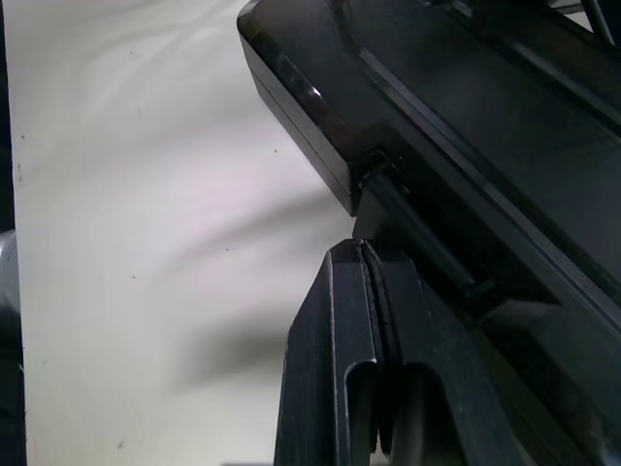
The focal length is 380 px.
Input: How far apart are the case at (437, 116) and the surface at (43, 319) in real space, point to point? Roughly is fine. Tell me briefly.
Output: A string stretched from the case at (437, 116) to the surface at (43, 319) would measure 121 millimetres.
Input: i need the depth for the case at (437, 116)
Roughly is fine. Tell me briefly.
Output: In camera coordinates, the case at (437, 116) has a depth of 92 millimetres.
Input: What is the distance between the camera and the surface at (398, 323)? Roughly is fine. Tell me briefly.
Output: The surface at (398, 323) is at a depth of 63 millimetres.
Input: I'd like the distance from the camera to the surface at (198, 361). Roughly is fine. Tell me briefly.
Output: The surface at (198, 361) sits 100 millimetres from the camera.
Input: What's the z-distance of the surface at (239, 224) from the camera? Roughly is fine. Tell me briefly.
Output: The distance between the lens and the surface at (239, 224) is 117 millimetres.
